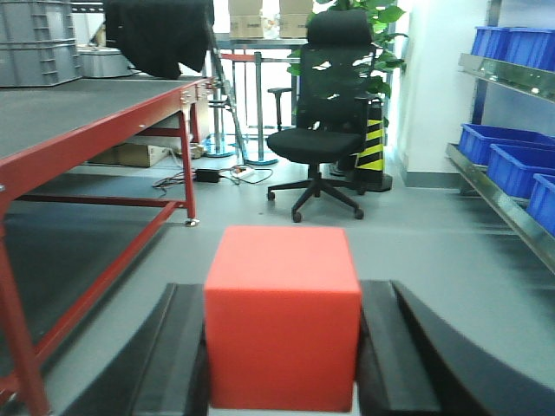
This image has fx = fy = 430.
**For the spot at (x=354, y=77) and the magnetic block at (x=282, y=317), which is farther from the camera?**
The spot at (x=354, y=77) is further away.

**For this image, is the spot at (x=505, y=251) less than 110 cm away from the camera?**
no

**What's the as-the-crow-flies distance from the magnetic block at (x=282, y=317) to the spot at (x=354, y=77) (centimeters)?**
Close to 262.6 cm.

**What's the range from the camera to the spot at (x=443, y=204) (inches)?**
103.2 in.

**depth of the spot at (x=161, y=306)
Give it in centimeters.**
Estimated at 9.7 cm.

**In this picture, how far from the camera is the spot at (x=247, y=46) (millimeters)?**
About 3621 mm.

